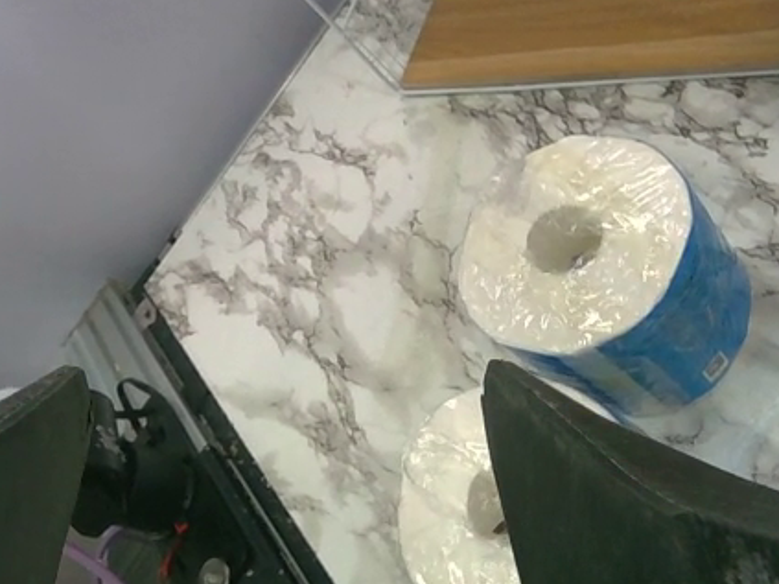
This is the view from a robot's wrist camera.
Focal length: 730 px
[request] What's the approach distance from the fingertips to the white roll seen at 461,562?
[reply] 2.2 centimetres.
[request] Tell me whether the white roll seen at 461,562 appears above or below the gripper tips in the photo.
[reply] Below.
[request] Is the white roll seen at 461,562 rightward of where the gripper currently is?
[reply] Yes.
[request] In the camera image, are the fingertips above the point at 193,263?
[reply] No.
